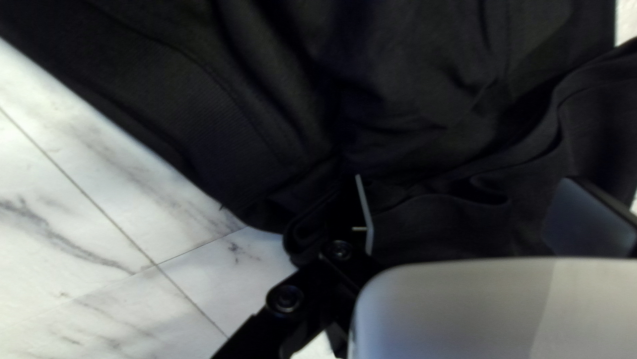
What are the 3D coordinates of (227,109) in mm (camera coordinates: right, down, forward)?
(-32, -27, 133)

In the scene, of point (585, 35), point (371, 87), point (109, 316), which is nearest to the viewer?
point (371, 87)

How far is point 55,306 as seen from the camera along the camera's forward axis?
0.605 feet

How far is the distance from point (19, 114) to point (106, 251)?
2.93 inches

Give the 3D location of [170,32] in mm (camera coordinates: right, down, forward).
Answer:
(-45, -47, 113)

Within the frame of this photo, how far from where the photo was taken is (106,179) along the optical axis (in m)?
0.151

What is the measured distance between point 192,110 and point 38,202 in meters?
0.082

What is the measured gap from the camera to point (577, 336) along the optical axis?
0.061m

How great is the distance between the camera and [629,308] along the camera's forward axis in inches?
2.57

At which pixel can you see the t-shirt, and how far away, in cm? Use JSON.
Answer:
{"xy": [412, 99], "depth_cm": 12.0}

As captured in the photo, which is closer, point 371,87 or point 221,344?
point 371,87

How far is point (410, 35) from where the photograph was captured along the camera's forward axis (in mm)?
108

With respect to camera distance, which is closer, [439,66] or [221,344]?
[439,66]

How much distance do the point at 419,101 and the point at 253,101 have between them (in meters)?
0.060

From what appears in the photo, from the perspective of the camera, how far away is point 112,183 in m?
0.153

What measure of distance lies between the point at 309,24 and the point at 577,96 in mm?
148

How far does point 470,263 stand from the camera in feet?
0.252

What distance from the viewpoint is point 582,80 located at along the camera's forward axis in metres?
0.173
